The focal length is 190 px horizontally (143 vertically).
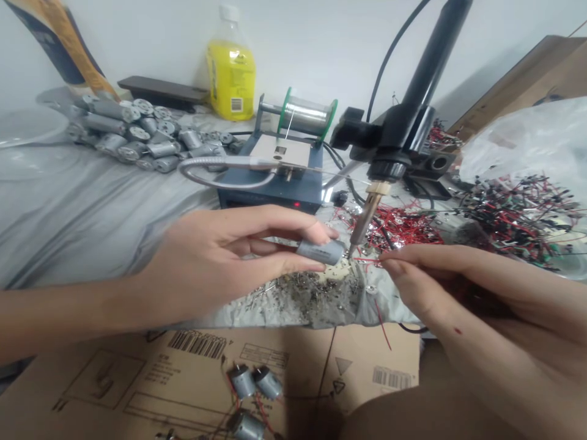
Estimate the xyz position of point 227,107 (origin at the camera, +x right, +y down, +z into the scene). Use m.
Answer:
(-0.138, -0.309, 0.397)

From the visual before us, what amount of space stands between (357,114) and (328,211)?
0.193 metres

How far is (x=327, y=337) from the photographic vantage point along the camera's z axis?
304 mm

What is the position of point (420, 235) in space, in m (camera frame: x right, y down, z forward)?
(0.191, 0.030, 0.294)

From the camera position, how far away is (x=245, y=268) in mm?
117

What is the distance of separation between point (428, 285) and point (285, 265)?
0.269 ft

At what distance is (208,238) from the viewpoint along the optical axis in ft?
0.335

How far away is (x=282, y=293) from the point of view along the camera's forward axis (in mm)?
200

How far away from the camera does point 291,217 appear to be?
111 mm

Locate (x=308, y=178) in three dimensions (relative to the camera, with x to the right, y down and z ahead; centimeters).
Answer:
(1.7, -6.6, 23.2)

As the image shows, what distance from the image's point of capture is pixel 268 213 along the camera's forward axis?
106 millimetres

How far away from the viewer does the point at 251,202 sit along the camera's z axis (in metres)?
0.215

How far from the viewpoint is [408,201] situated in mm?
359

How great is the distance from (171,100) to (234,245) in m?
0.496

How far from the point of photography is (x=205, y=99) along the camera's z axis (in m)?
0.413
